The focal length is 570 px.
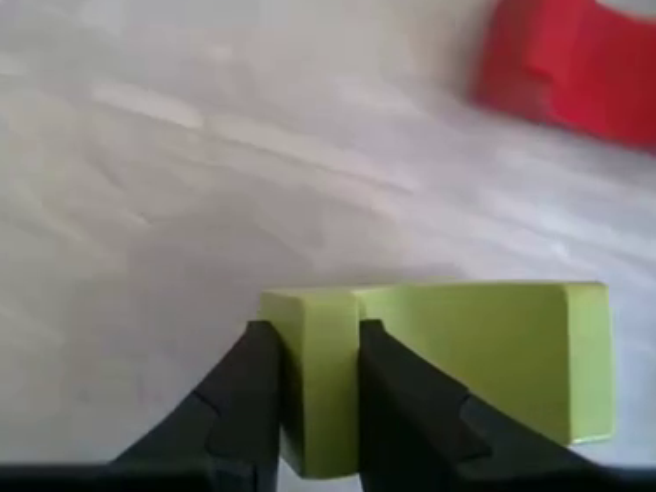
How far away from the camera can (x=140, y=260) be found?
139 millimetres

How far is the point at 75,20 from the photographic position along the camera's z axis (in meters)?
0.136

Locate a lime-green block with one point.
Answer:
(452, 363)

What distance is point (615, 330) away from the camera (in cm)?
15.4

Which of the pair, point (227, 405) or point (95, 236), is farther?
point (95, 236)

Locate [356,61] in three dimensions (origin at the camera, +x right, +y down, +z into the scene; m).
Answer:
(0.007, -0.046, 0.145)

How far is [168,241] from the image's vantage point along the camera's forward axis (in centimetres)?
14.0

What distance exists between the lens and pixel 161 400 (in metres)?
0.141

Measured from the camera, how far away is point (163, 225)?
0.140 m

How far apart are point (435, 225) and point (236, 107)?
2.32 inches

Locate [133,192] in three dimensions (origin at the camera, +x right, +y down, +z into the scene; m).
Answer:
(-0.050, -0.014, 0.139)

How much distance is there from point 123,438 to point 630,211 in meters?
0.143

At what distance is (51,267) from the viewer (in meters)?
0.136

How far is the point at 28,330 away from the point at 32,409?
20 mm

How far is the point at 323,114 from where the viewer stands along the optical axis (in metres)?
0.144

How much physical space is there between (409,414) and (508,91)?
95mm

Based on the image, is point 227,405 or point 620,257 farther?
point 620,257

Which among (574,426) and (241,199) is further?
(241,199)

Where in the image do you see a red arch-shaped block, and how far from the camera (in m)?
[646,58], 0.152 m
